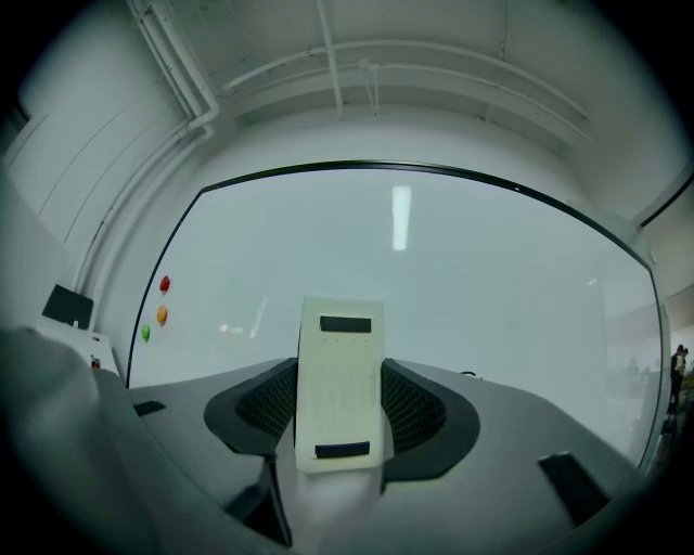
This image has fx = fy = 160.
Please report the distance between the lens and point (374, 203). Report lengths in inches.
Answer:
6.6 in.
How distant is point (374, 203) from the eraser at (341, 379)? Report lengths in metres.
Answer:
Somewhere around 0.167 m.
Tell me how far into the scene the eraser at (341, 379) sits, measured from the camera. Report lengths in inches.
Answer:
That's 3.6 in.
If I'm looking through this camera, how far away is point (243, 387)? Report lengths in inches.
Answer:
2.4 in from the camera.
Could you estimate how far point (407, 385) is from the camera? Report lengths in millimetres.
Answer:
I'd say 73 mm.
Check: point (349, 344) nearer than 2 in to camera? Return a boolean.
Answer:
false
